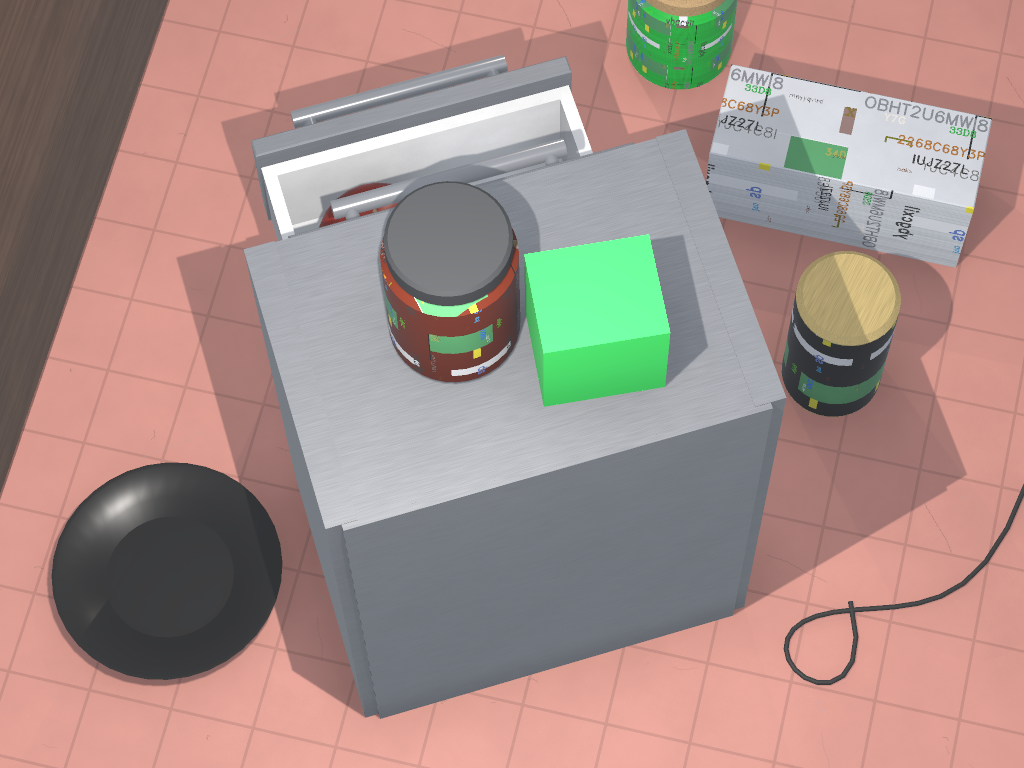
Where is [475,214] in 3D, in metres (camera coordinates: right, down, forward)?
(-0.018, -0.085, 1.360)

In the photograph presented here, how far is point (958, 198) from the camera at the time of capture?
1762mm

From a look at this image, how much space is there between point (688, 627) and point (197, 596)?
0.317 m

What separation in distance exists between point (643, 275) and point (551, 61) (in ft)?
1.031

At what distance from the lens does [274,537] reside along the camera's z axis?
174.7 cm

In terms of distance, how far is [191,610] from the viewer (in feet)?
5.714

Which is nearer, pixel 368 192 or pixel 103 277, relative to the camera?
pixel 368 192

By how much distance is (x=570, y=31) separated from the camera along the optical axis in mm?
1918

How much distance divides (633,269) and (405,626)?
29.7cm

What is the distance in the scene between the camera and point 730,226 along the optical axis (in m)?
1.854

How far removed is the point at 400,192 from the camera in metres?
1.552

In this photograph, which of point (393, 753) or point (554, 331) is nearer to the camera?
point (554, 331)

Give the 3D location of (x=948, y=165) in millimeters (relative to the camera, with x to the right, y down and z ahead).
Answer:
(286, -143, 1772)

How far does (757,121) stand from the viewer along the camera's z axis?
70.34 inches

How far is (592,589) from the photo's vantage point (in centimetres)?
161.0

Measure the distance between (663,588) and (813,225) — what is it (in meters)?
0.317

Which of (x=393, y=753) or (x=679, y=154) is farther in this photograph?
(x=393, y=753)
